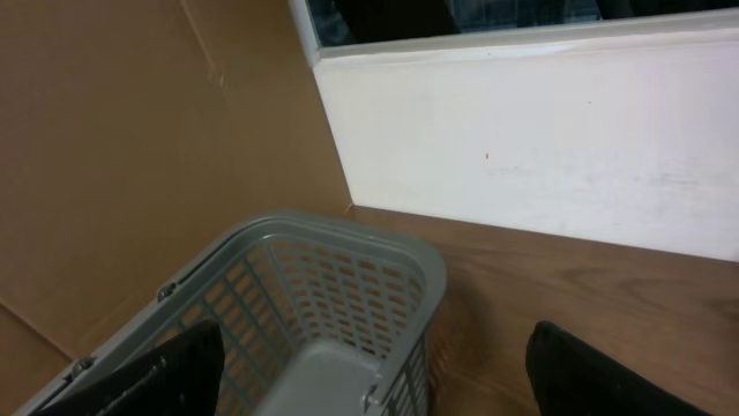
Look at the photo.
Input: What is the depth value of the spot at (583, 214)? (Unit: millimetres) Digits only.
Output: 682
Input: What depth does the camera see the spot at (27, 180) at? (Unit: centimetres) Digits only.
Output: 40.3
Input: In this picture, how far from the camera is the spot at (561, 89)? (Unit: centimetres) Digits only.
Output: 57.8
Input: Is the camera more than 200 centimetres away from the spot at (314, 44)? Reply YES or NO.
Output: NO
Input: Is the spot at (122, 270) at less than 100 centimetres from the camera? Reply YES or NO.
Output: YES
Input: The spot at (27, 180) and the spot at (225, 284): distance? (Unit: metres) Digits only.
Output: 0.239
